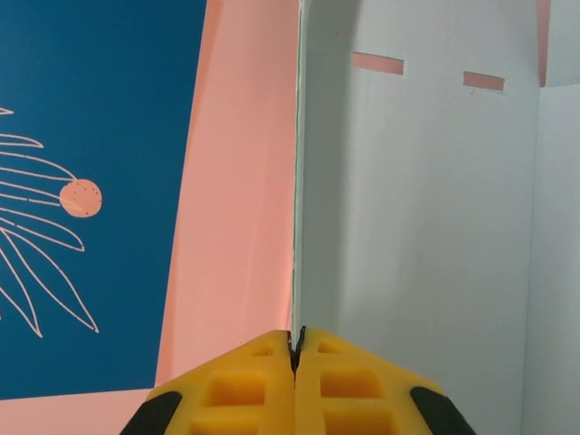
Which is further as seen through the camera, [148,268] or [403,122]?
[148,268]

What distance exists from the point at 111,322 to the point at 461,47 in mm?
374

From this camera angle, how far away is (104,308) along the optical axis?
36.2 centimetres

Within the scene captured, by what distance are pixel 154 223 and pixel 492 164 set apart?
0.32 metres

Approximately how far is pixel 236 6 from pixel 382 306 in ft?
1.22

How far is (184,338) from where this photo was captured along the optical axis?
1.295ft

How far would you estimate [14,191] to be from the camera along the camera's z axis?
32.3cm

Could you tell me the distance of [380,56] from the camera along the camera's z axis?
139mm

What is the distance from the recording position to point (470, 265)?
13.9 centimetres

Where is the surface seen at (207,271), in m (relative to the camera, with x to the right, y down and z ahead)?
(-0.090, 0.059, 0.398)

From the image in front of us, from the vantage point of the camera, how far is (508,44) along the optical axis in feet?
0.47

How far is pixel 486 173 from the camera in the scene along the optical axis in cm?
14.2

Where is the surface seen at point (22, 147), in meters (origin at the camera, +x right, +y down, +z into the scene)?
(-0.237, -0.062, 0.322)

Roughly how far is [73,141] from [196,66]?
0.462ft

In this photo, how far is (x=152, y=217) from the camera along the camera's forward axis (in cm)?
37.2

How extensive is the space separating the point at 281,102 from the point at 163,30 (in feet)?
0.46

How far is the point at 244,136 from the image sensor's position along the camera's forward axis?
0.40 meters

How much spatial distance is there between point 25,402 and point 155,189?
0.23m

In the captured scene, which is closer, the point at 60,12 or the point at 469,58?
the point at 469,58

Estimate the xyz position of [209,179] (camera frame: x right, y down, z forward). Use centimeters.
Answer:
(-8.5, -4.1, 39.0)
